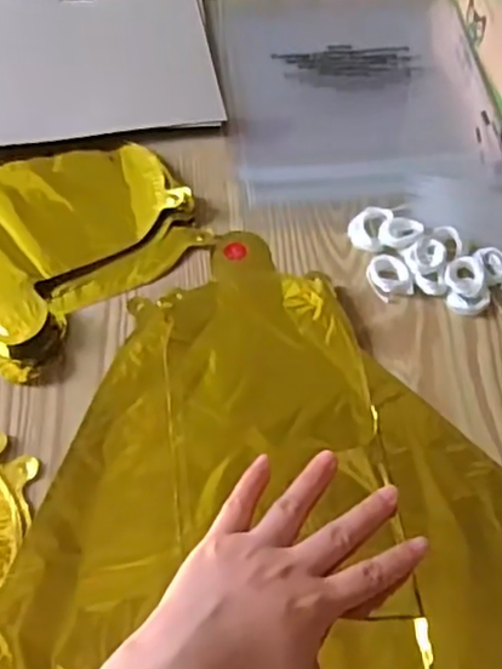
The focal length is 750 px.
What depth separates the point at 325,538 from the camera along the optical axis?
1.300ft

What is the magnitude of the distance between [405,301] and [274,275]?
0.089m

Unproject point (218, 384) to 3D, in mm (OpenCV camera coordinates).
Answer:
(-19, 32, 460)

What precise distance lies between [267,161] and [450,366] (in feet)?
0.685

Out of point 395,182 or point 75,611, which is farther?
point 395,182

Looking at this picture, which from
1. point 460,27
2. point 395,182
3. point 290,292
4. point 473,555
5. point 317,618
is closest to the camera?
point 317,618

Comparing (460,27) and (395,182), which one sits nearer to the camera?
(395,182)

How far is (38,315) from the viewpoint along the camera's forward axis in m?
0.477

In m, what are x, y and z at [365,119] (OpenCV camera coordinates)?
(0.089, -0.165, 0.581)

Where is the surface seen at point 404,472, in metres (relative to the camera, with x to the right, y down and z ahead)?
(0.091, 0.081, 0.432)

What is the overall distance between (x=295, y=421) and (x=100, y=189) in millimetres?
224

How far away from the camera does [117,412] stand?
17.85 inches

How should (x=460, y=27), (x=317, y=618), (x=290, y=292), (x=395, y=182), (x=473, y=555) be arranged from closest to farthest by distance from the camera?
1. (x=317, y=618)
2. (x=473, y=555)
3. (x=290, y=292)
4. (x=395, y=182)
5. (x=460, y=27)

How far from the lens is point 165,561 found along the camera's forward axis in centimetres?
40.9

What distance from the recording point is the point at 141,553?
16.14 inches

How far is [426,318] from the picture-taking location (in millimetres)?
489

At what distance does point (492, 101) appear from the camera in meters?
0.598

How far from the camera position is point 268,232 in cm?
53.0

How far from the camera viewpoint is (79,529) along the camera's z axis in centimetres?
41.2

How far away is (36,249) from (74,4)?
0.255 m

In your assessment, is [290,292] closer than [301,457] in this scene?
No

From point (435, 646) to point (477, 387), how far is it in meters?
0.162

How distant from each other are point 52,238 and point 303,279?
0.173m
